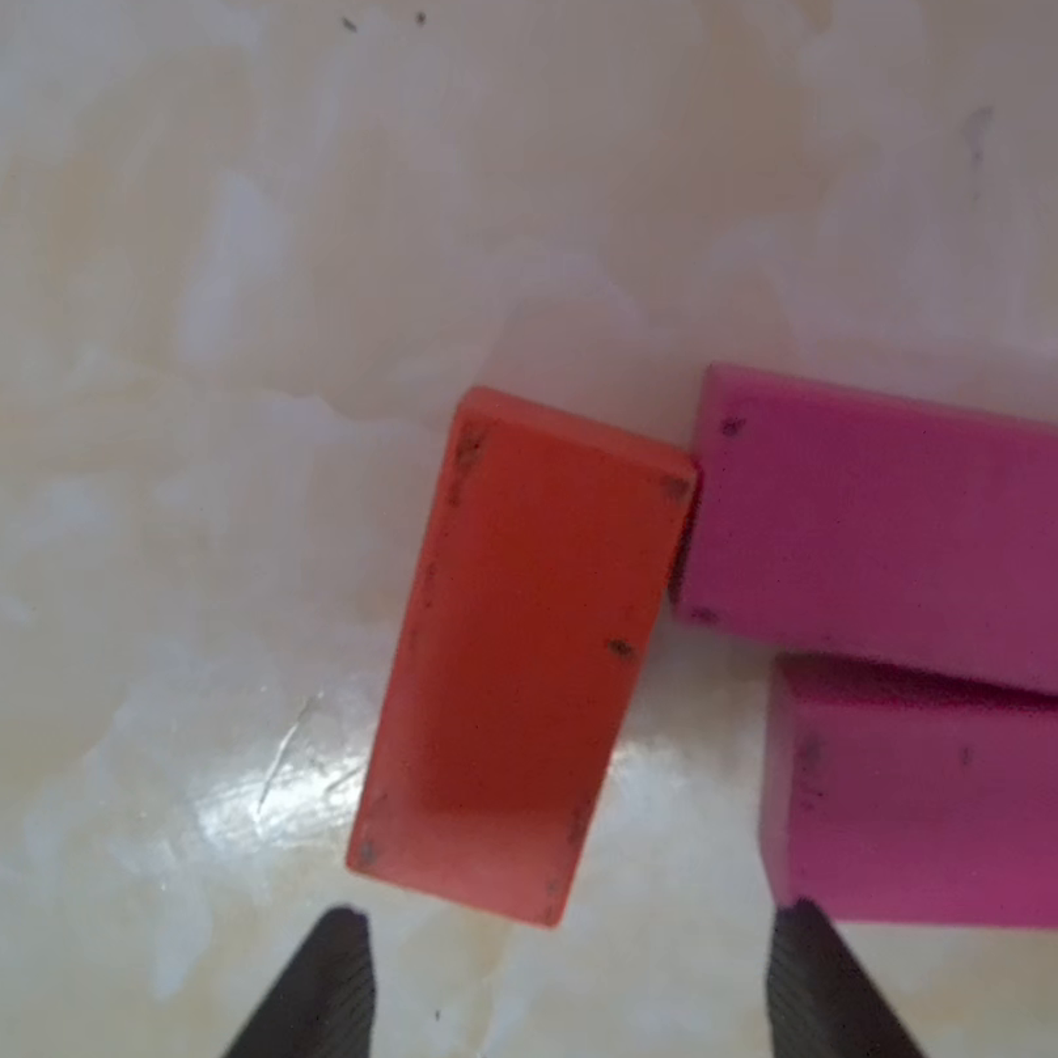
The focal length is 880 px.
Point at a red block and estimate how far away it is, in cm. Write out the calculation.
Position in the image: (521, 661)
Edges: (403, 625), (631, 693)
Apparent span = sqrt((631 - 403)^2 + (693 - 625)^2) = 238 px
Actual span ≈ 2.8 cm
Depth = focal length * actual span / apparent span = 880 * 2.8 / 238 = 10.4 cm
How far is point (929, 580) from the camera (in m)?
0.105
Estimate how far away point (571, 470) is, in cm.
10.1
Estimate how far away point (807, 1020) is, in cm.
8.1
